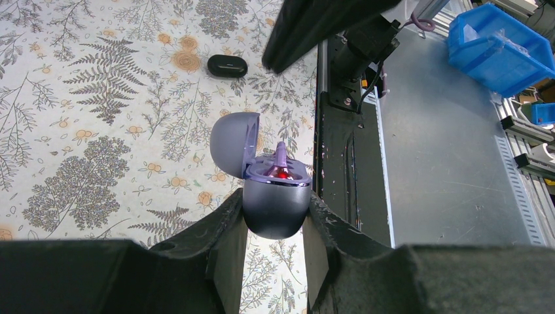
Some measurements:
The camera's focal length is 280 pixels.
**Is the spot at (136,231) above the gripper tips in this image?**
no

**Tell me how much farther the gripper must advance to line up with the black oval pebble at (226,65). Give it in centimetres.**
32.9 cm

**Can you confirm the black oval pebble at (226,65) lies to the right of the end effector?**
no

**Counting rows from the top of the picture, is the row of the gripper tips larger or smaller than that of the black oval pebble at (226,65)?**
larger

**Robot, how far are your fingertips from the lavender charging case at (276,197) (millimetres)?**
46 mm

